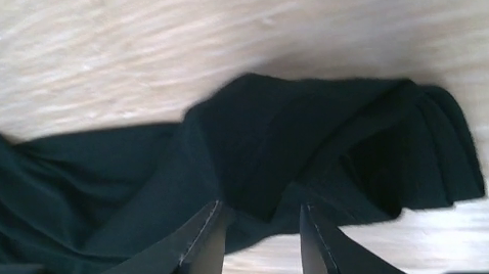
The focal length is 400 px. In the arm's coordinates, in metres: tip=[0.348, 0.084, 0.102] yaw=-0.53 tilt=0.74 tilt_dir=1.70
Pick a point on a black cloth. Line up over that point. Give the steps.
Black cloth: at (364, 149)
Where the gripper would land: (315, 169)
Offset right in the picture ≈ 0.017 m
Offset up in the picture ≈ 0.007 m
Picture right, in the arm's axes = (cos(yaw), sin(yaw)) = (cos(-0.53), sin(-0.53)) = (0.863, -0.506)
Picture up, in the arm's axes = (-sin(yaw), cos(yaw)) = (0.506, 0.863)
Move = offset right × picture right + offset up × picture up = 0.017 × (0.863, -0.506) + 0.007 × (0.506, 0.863) = (0.018, -0.003) m
New position = tip + move = (0.348, 0.084) + (0.018, -0.003) = (0.366, 0.081) m
Distance to move = √(0.018² + (-0.003)²) = 0.018 m
Lined up already (within 0.02 m)? 0.018 < 0.02, so yes
